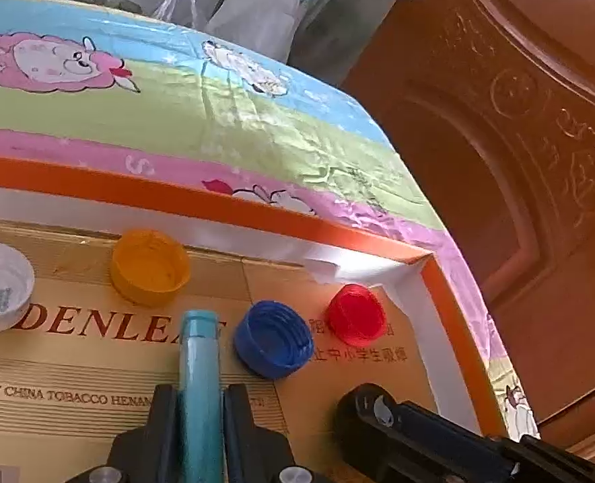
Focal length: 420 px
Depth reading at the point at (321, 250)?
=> 20.4 cm
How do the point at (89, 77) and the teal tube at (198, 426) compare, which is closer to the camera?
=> the teal tube at (198, 426)
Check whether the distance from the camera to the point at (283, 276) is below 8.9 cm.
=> no
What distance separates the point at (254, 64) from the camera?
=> 41.8 cm
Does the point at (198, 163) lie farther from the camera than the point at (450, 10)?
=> no
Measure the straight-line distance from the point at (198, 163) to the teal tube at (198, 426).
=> 16.5 cm
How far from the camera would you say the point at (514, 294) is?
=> 55.3 cm
